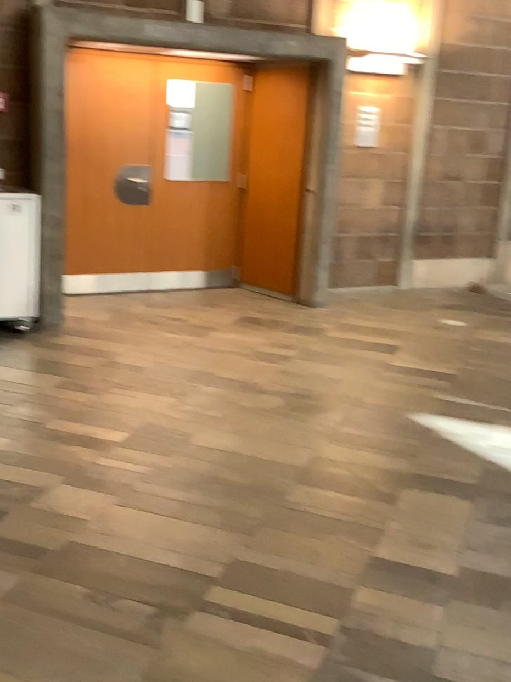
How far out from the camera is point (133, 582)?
2983 millimetres

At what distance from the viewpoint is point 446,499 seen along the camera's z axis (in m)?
3.85

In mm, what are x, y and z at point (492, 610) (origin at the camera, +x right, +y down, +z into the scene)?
(790, 905, 3010)

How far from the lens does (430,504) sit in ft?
12.5

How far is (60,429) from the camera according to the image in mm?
4364

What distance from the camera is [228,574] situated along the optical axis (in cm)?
309

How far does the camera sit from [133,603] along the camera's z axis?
286cm

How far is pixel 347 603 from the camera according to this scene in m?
2.98

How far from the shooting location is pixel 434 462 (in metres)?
4.26

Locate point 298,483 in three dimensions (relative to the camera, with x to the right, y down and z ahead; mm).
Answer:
(189, 632, 3919)

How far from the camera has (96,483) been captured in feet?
12.3
